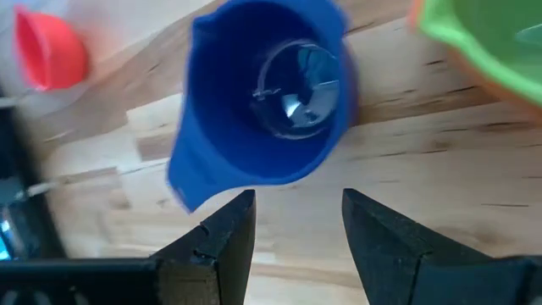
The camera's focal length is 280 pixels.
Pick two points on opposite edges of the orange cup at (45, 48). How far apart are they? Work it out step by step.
Real size: about 5.5 cm
Edge pixels: (16, 48), (84, 48)
Size in pixels = 84 - 16 = 68 px
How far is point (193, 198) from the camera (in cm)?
15.9
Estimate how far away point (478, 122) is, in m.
0.118
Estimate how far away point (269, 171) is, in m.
0.124
